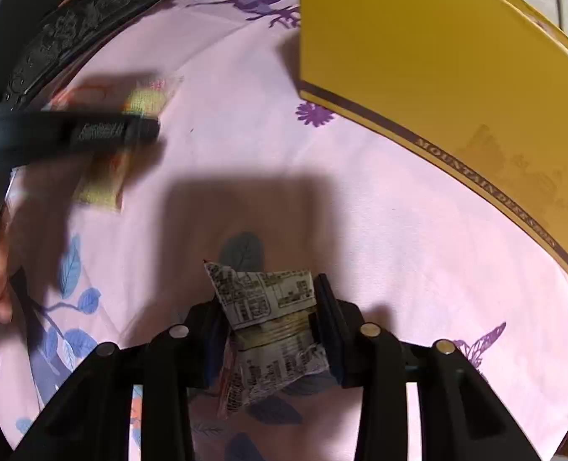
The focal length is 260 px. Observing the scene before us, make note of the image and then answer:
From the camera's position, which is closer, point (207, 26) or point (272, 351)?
point (272, 351)

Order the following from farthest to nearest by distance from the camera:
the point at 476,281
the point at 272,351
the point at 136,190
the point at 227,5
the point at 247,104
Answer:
the point at 227,5 → the point at 247,104 → the point at 136,190 → the point at 476,281 → the point at 272,351

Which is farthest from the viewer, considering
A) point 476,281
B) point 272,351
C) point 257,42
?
point 257,42

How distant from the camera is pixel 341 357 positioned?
71mm

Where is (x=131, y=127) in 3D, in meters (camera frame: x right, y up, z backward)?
(-0.090, 0.061, -0.126)

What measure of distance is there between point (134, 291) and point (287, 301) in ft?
0.349

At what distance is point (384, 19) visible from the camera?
0.098 meters

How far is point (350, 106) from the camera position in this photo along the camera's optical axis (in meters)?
0.177

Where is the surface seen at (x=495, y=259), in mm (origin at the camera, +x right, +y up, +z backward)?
(154, -23, -141)

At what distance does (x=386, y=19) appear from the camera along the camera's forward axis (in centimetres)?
9.7

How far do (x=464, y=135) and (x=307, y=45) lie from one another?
123 millimetres

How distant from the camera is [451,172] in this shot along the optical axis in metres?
0.167

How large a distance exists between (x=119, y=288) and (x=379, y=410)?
16.6 centimetres

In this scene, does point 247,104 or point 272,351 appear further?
point 247,104

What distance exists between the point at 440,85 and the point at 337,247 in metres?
0.119

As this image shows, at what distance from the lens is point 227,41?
22.2cm

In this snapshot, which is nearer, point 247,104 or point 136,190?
point 136,190

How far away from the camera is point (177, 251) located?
152 millimetres

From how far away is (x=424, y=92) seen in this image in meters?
0.127

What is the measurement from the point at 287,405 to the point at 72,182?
0.246 m

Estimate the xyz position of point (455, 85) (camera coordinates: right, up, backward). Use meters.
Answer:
(0.100, 0.081, -0.107)

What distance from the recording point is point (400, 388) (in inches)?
2.04

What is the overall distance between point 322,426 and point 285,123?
204mm
